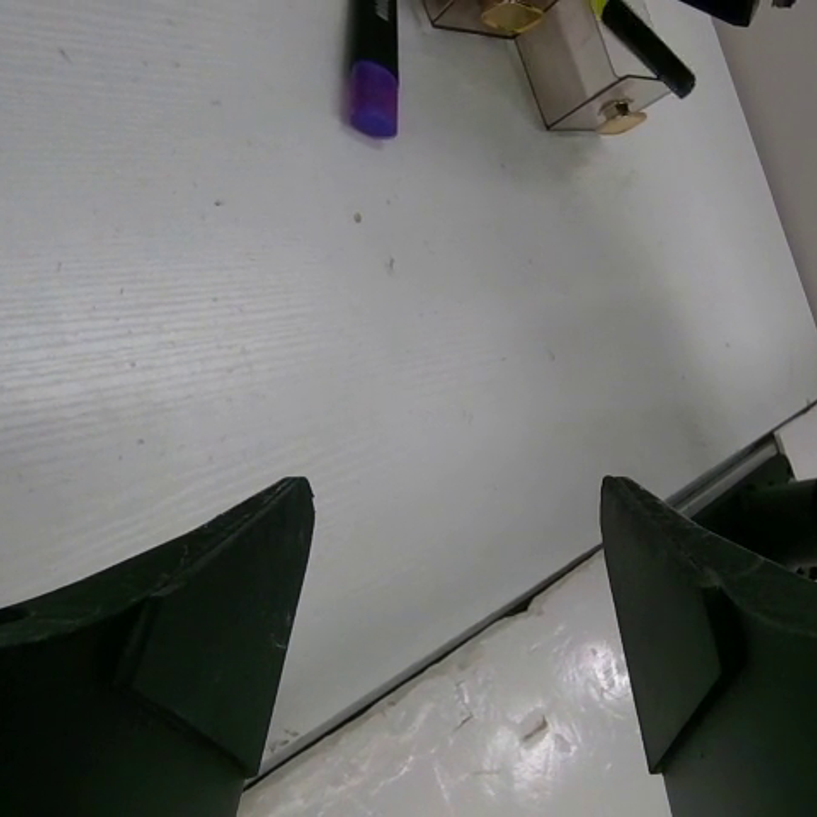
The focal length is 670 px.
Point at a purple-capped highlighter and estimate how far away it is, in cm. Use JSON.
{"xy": [373, 80], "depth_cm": 33.4}
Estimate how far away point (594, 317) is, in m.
0.444
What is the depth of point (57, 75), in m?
0.245
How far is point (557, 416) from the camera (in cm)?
39.8
